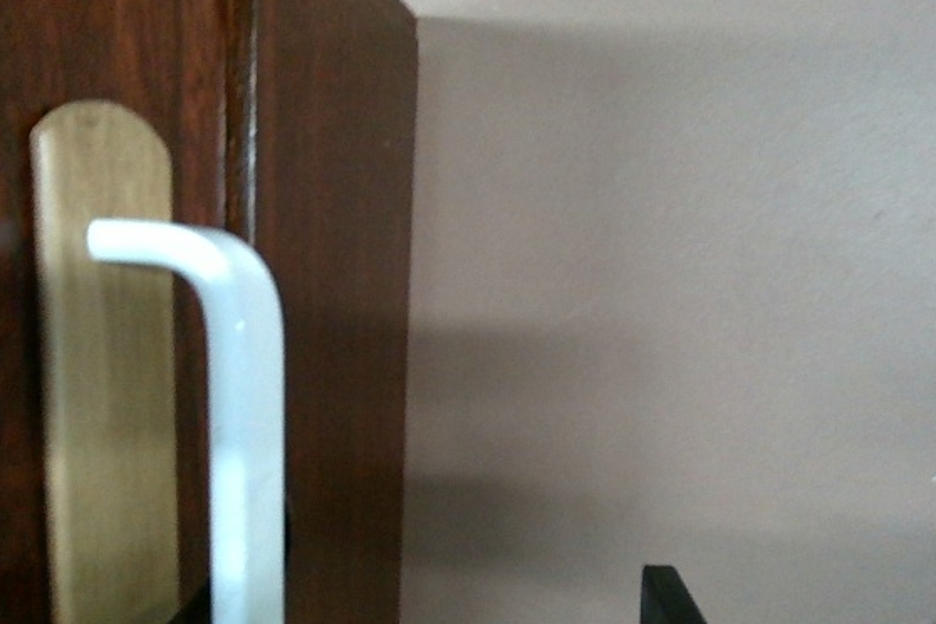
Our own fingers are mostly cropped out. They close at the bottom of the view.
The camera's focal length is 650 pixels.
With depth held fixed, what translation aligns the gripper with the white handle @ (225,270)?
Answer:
Left by 3.6 centimeters, up by 8.1 centimeters.
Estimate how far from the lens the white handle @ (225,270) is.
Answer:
11.4 centimeters.
